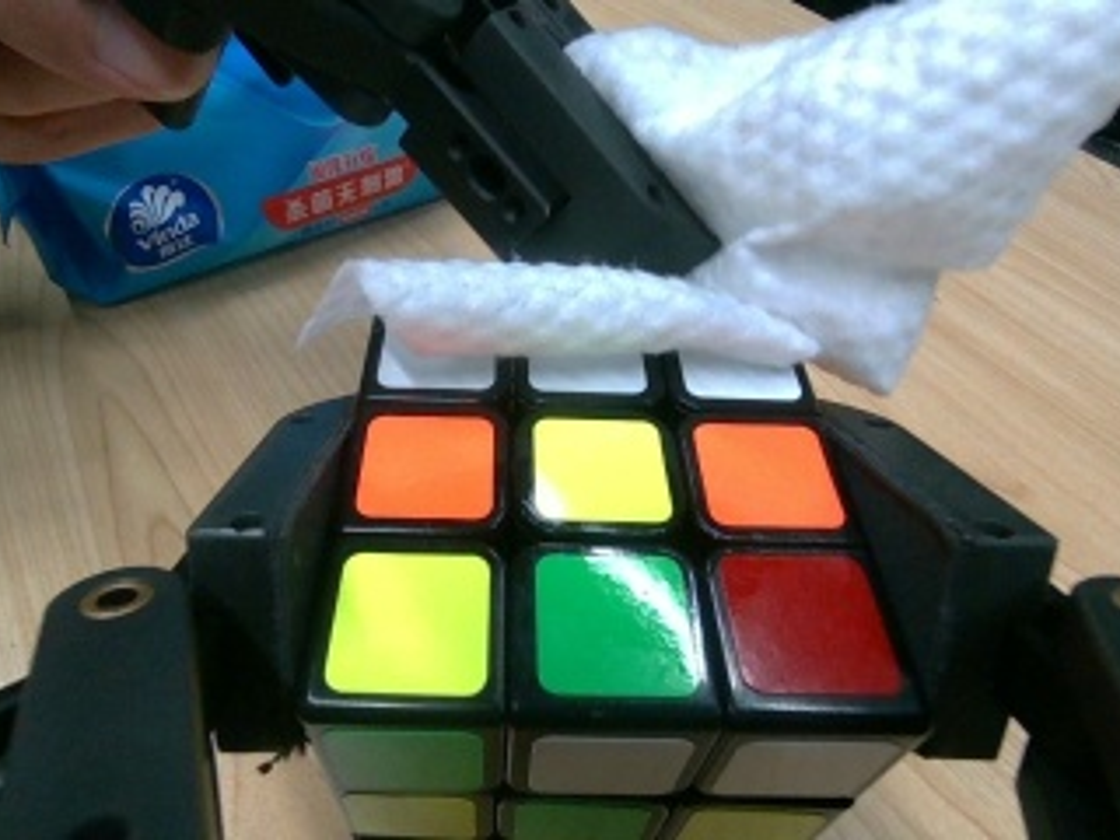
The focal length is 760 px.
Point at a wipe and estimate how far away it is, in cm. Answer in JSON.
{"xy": [862, 145], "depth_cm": 8.8}
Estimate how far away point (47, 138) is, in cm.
14.0
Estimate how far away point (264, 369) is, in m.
0.234
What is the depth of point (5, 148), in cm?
14.1
